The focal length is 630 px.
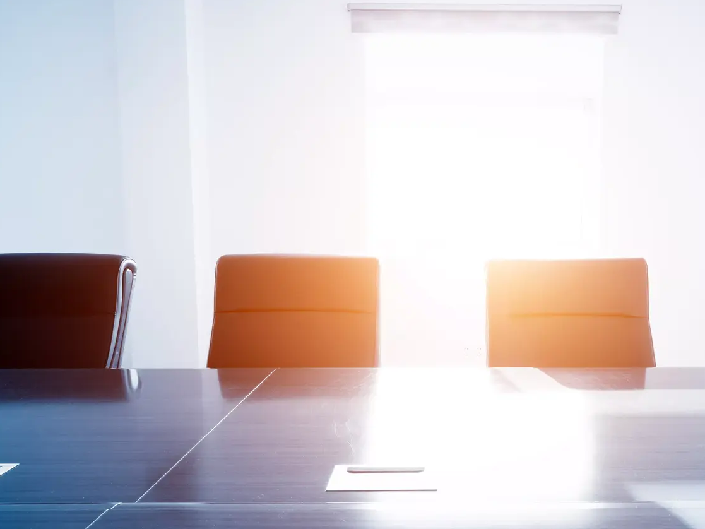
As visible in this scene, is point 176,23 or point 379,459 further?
point 176,23

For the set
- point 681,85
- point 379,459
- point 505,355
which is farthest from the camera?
point 681,85

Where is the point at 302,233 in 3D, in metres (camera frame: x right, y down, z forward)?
(-0.26, -0.17, 3.66)

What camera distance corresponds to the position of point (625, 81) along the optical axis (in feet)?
11.0

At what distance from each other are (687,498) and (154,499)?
0.71 meters

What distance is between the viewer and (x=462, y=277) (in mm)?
3612

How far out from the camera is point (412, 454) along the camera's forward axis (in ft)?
3.28

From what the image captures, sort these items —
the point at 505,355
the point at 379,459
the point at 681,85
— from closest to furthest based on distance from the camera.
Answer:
the point at 379,459, the point at 505,355, the point at 681,85

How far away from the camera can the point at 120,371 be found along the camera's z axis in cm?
170

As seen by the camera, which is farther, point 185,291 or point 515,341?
point 185,291

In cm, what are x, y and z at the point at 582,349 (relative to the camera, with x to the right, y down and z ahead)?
(68, 25, 178)

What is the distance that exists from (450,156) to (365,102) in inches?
23.4

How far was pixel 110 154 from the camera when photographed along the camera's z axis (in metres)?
3.81

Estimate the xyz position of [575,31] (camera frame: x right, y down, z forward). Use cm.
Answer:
(123, -129, 333)

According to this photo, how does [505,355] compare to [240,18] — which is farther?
[240,18]

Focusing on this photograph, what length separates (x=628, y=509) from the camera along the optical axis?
2.44ft

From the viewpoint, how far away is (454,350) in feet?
12.0

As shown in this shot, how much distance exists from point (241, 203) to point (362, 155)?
2.40 ft

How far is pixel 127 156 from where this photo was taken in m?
3.52

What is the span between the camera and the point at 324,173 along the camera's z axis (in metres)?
3.61

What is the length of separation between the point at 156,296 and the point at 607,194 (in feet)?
8.40

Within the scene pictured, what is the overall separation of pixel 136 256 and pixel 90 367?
1.76 m

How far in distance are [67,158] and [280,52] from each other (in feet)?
4.39
